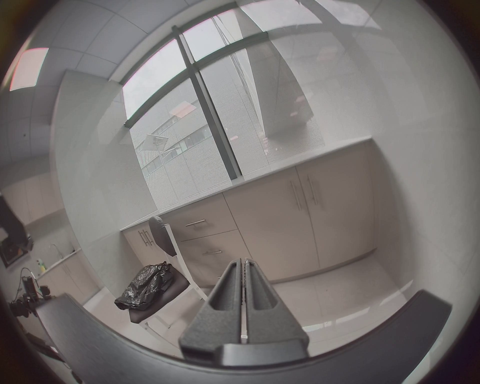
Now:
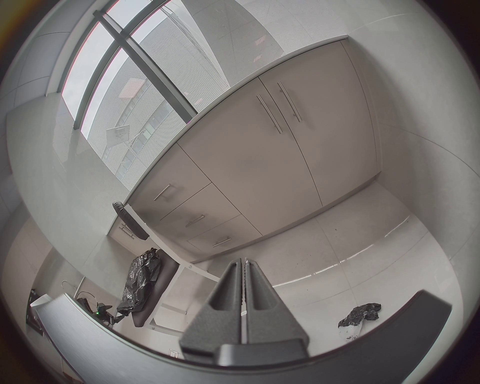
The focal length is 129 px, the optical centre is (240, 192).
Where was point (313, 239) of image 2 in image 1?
[305, 295]
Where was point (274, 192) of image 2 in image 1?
[283, 249]
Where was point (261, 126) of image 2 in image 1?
[287, 201]
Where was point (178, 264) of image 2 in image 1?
[188, 283]
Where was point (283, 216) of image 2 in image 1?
[285, 270]
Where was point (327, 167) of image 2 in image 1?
[329, 239]
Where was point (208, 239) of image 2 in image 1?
[215, 270]
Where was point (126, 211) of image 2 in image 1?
[166, 230]
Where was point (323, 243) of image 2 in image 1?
[313, 300]
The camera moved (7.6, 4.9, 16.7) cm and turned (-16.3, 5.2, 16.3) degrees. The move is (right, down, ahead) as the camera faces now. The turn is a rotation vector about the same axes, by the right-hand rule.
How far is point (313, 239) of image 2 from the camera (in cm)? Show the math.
Same point in image 1: (305, 295)
Lens distortion: too large to triangulate
Depth by eye ≈ 63.1 cm
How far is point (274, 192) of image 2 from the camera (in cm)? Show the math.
Same point in image 1: (283, 249)
Lens distortion: too large to triangulate
Depth by eye ≈ 55.8 cm
